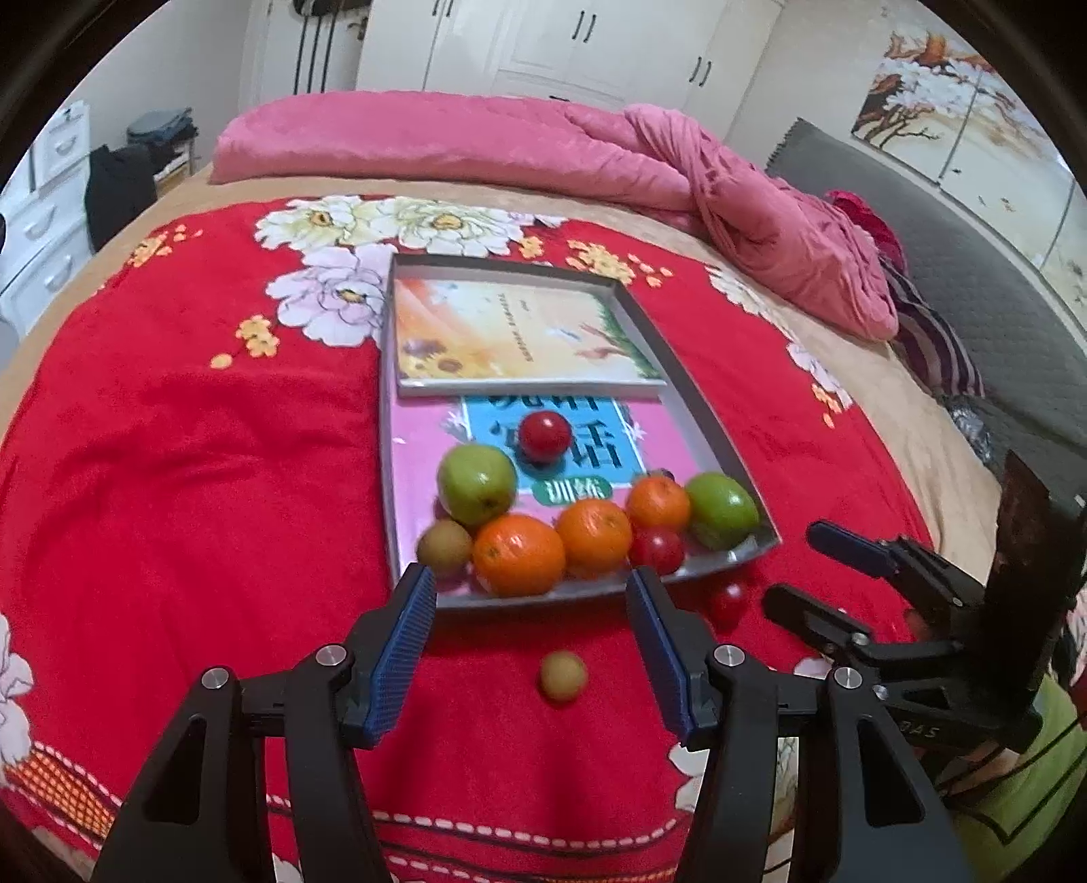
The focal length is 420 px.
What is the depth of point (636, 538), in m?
0.21
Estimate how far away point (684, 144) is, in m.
0.66
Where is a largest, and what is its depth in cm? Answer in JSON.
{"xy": [519, 554], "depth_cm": 17.3}
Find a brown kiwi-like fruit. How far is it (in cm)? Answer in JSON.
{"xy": [444, 547], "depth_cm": 18.0}
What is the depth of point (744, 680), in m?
0.07
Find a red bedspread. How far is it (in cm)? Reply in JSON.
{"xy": [189, 476], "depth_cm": 18.6}
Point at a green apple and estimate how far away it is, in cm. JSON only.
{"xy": [475, 483], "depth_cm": 18.6}
